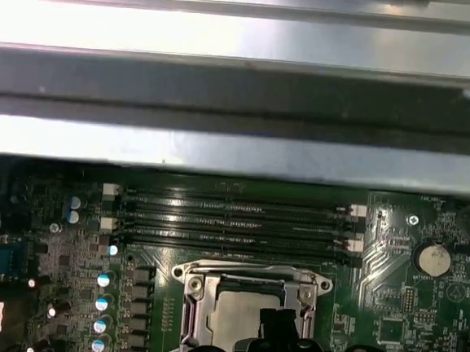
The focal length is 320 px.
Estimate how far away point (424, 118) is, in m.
0.056
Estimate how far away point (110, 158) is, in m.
0.058
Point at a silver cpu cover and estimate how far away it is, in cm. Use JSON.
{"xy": [226, 293], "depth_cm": 19.9}
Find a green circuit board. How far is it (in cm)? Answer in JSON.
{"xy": [175, 219], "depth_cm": 20.5}
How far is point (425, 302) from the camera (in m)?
0.206
